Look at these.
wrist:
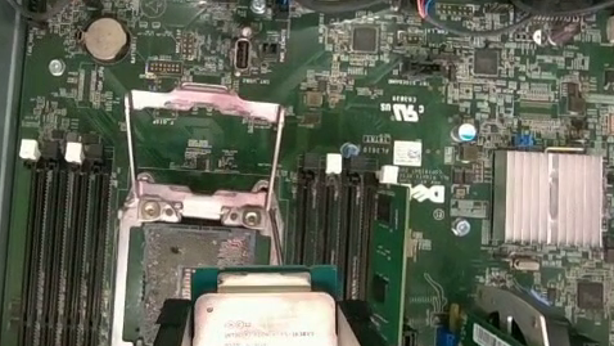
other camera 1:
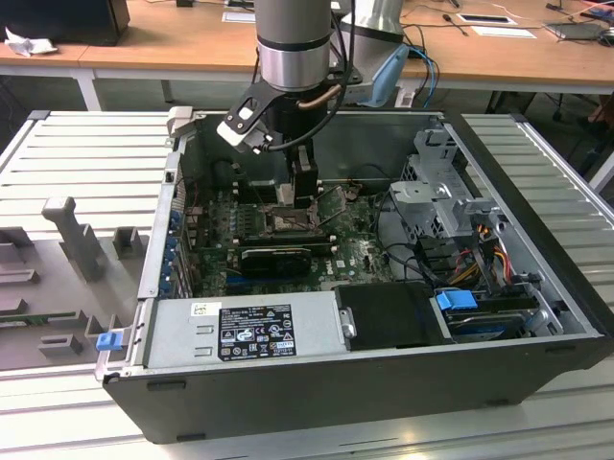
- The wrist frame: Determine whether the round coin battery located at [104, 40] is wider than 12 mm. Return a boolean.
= True
